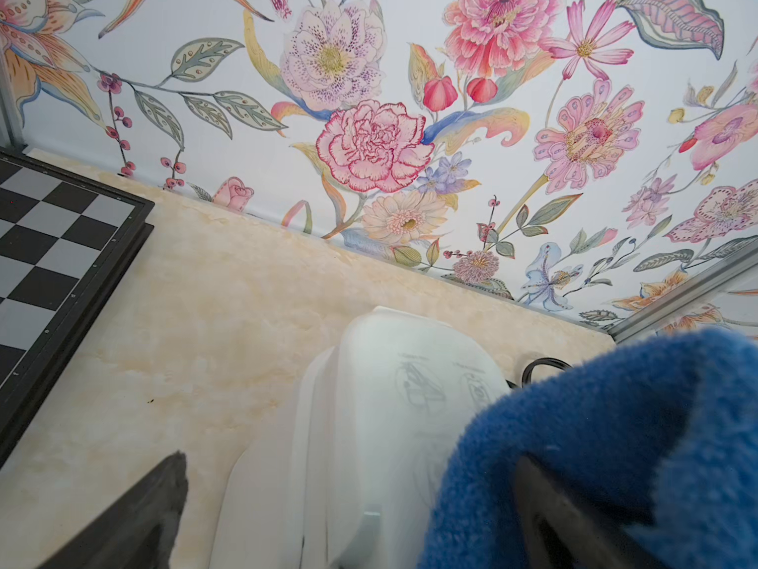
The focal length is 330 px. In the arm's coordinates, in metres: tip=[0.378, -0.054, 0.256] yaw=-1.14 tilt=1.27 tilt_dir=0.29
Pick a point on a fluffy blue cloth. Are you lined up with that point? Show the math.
Fluffy blue cloth: pixel (686, 427)
Where the gripper would land, going straight down: (316, 500)
Offset right in the image ≈ 0.041 m
Offset up in the image ≈ -0.004 m
Image right, in the arm's axes = (cos(yaw), sin(yaw)) = (cos(-1.14), sin(-1.14)) = (0.418, -0.909)
Image up, in the arm's axes = (-sin(yaw), cos(yaw)) = (0.909, 0.418)
Move = offset right * image right + offset up * image up = 0.041 * (0.418, -0.909) + (-0.004) * (0.909, 0.418) = (0.014, -0.039) m
Goal = tip + move = (0.378, -0.054) + (0.014, -0.039) = (0.392, -0.093) m
Length of the move = sqrt(0.014^2 + (-0.039)^2) = 0.041 m
Lined up (within 0.02 m)? 0.041 >= 0.02, so no
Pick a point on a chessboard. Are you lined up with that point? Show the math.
Chessboard: pixel (10, 247)
Where the gripper would land, going straight down: (316, 500)
Offset right in the image ≈ -0.236 m
Offset up in the image ≈ 0.195 m
Image right, in the arm's axes = (cos(yaw), sin(yaw)) = (cos(-1.14), sin(-1.14)) = (0.418, -0.909)
Image up, in the arm's axes = (-sin(yaw), cos(yaw)) = (0.909, 0.418)
Move = offset right * image right + offset up * image up = -0.236 * (0.418, -0.909) + 0.195 * (0.909, 0.418) = (0.079, 0.296) m
Goal = tip + move = (0.378, -0.054) + (0.079, 0.296) = (0.457, 0.242) m
Length of the move = sqrt(0.079^2 + 0.296^2) = 0.306 m
Lined up (within 0.02 m)? 0.306 >= 0.02, so no
